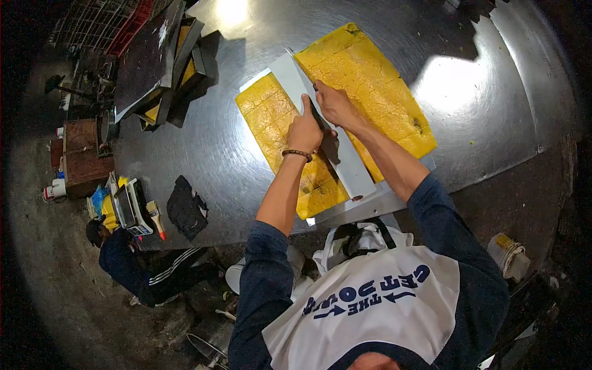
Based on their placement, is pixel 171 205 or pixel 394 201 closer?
pixel 394 201

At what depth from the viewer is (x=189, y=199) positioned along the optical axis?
67.5 cm

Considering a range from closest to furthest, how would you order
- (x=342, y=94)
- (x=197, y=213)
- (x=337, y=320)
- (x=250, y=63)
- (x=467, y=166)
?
(x=337, y=320)
(x=342, y=94)
(x=467, y=166)
(x=250, y=63)
(x=197, y=213)

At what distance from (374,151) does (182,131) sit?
700 mm

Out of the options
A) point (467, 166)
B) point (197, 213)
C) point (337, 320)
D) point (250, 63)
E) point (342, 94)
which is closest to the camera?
point (337, 320)

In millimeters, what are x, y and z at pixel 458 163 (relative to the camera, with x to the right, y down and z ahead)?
(454, -59, 400)

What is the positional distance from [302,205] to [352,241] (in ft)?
0.602

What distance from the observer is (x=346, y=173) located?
457mm

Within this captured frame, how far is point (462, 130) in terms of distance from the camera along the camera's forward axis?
0.377m

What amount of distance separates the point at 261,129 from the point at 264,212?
0.885 feet

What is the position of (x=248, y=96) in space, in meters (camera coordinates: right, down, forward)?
(-0.150, -0.255, 0.498)

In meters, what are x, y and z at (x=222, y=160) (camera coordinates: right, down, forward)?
(-0.262, -0.081, 0.605)

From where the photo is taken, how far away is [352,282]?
0.271m

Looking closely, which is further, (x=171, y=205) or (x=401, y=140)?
(x=171, y=205)

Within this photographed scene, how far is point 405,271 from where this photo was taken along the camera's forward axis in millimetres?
245

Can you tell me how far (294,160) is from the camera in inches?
14.04

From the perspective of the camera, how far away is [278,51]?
48.1cm

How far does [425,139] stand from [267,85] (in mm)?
457

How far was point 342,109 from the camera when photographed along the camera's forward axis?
0.350 metres

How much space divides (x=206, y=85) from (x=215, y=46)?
162 millimetres

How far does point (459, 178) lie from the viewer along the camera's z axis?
40.8 centimetres

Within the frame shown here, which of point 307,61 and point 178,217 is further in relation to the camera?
point 178,217

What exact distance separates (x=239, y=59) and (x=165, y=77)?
25.9 cm
